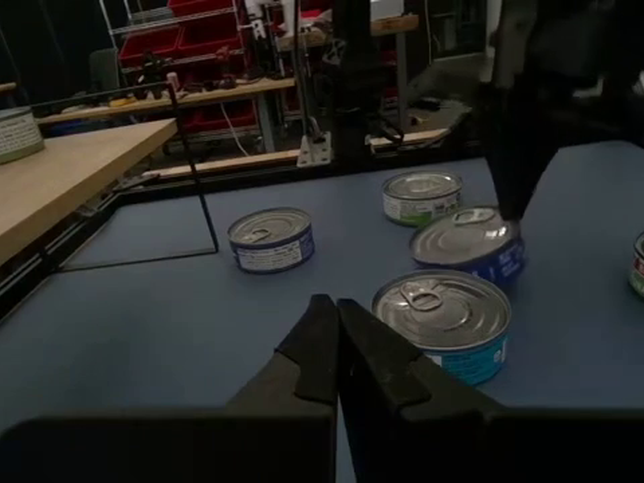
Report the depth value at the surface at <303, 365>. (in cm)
roughly 7.0 cm
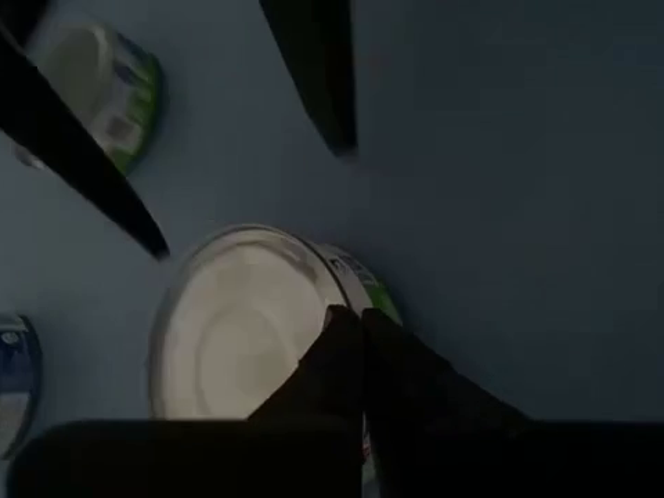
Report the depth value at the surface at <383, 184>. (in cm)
roughly 15.5 cm
